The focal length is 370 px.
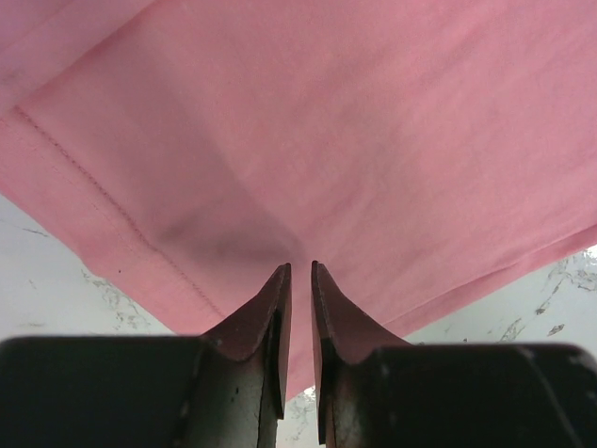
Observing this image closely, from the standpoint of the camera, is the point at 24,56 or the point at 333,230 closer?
the point at 24,56

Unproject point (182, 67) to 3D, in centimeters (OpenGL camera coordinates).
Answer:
(-3.7, 5.0, -11.7)

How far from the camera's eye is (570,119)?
0.14 meters

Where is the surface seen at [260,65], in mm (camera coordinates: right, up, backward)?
(-12, 52, -120)

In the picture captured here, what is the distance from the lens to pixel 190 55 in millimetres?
116

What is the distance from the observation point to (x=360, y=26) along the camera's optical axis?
11.8cm

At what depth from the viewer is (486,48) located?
127 millimetres

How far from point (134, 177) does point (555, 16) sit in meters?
0.16

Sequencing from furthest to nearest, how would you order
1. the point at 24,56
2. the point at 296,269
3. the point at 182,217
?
the point at 296,269, the point at 182,217, the point at 24,56

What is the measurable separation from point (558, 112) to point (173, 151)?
0.487 feet

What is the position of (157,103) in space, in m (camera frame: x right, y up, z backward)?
(-0.046, 0.040, -0.122)

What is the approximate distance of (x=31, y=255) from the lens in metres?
0.14

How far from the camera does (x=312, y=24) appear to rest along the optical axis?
4.57 inches

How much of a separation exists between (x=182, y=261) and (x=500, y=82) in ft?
0.47

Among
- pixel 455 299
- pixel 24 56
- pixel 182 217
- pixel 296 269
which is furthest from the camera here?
pixel 455 299

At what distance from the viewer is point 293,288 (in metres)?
0.17

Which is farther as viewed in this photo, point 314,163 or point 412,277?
point 412,277

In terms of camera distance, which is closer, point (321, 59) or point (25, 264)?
point (321, 59)

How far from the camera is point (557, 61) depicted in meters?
0.13

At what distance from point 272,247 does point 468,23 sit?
0.11m

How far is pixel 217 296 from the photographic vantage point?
0.17 metres

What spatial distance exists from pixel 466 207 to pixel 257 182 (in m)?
0.09

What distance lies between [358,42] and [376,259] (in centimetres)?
9.1
